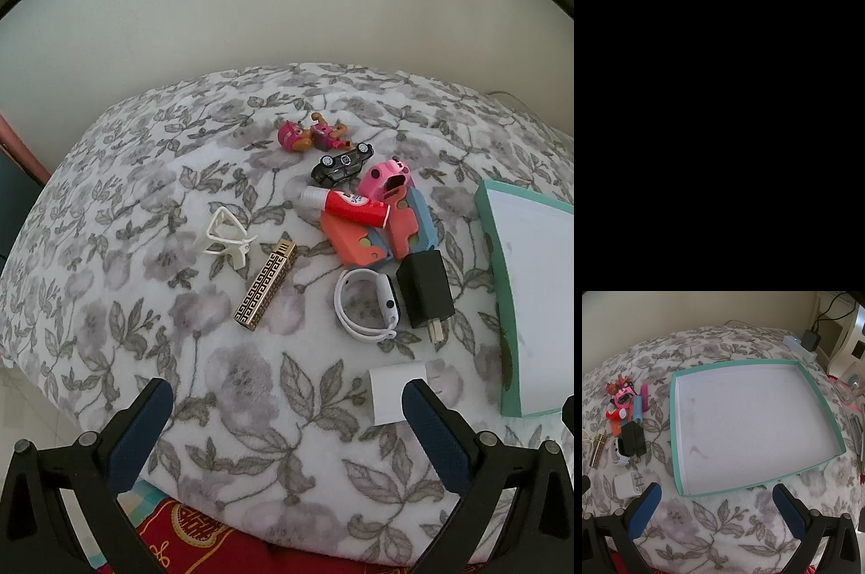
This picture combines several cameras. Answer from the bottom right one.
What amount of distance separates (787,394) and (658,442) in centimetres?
26.2

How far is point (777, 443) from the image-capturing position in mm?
203

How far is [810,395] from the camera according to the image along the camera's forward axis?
244mm

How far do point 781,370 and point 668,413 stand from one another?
0.872 ft

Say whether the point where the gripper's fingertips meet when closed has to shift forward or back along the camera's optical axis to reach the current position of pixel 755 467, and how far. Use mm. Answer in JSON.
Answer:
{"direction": "forward", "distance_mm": 64}

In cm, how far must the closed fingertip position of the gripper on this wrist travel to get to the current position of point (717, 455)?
7.5

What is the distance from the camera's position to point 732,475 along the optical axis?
18.6cm

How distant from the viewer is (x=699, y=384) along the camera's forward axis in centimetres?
25.7

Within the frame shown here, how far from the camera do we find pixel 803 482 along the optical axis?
0.177 m

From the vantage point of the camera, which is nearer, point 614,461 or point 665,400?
point 614,461

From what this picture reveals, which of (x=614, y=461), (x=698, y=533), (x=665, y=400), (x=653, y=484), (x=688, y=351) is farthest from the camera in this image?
(x=688, y=351)

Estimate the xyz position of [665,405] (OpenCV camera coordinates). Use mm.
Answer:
(-113, -55, 244)

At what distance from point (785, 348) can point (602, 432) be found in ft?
1.822

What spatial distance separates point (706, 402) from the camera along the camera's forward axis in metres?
0.238

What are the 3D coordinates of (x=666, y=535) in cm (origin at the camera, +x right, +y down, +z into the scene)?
(-8.5, 15.5, 14.7)

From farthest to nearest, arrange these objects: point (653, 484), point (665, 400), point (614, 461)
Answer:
point (665, 400), point (614, 461), point (653, 484)

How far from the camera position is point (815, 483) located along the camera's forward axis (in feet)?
0.573

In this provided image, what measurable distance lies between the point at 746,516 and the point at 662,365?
0.369m

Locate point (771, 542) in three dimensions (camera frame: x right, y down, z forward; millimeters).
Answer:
(76, 161, 141)

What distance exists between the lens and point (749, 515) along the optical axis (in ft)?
0.530

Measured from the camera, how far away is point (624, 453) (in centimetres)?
18.8

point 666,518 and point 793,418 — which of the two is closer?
point 666,518

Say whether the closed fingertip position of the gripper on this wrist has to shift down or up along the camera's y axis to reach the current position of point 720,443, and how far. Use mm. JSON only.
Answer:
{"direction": "up", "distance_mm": 31}

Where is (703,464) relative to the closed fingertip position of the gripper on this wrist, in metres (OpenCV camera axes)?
(-0.023, 0.000, 0.068)

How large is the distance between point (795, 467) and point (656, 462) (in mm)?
227

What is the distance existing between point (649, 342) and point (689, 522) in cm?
60.0

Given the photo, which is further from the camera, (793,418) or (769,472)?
(793,418)
